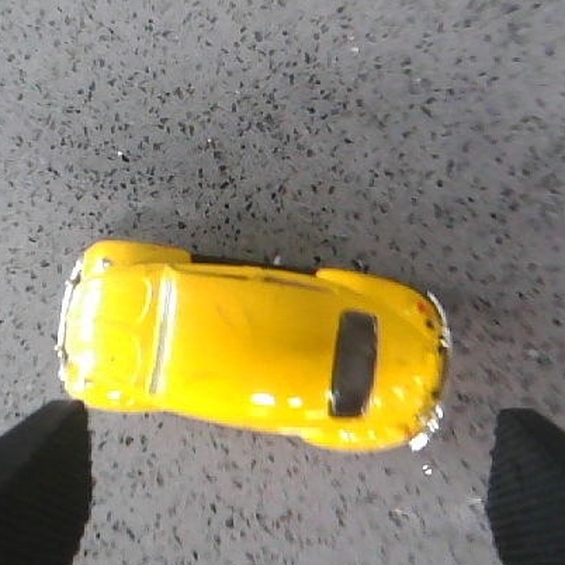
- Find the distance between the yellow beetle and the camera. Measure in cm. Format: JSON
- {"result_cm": 17.1}
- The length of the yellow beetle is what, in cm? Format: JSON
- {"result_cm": 11.3}
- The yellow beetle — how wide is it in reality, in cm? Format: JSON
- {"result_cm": 4.1}
